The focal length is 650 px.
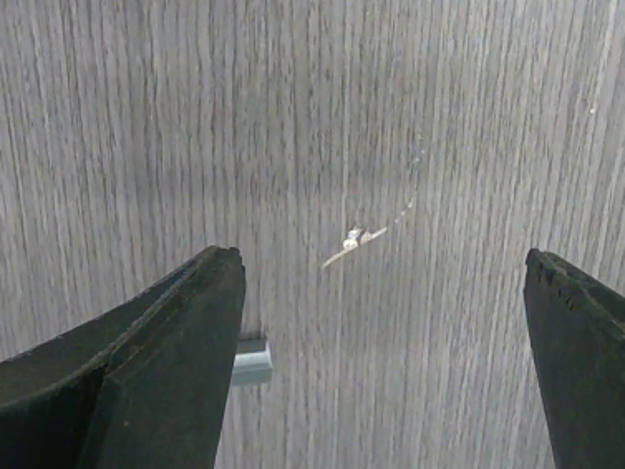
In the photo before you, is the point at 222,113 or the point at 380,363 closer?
the point at 222,113

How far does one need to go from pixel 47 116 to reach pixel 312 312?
9.9cm

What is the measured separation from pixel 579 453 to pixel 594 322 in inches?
1.02

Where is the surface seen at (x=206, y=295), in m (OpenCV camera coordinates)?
(-0.019, 0.011, 0.124)

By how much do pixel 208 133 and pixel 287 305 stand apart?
6.2 cm

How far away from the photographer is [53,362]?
0.291ft

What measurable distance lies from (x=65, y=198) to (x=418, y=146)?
105mm

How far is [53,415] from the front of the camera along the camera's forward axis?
7.1cm

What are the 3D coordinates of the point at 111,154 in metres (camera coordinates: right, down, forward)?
(-0.057, -0.023, 0.195)

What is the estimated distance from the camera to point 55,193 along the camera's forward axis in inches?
7.89

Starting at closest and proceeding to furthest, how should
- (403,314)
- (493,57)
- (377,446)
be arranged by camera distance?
1. (493,57)
2. (403,314)
3. (377,446)

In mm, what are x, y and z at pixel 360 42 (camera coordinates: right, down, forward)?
(14, -55, 181)

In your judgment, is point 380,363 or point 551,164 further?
point 380,363

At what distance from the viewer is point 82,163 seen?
0.20 m

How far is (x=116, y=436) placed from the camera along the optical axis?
8.6cm

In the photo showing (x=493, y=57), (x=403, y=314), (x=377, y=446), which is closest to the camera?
(x=493, y=57)

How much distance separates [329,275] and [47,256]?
0.09m

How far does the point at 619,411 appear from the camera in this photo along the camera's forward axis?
3.46 inches

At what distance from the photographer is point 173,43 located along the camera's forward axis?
0.18 m

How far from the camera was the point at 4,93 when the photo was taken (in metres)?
0.19

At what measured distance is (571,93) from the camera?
0.613 ft

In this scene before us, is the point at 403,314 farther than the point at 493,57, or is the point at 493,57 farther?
the point at 403,314

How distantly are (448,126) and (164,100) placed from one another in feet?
0.27
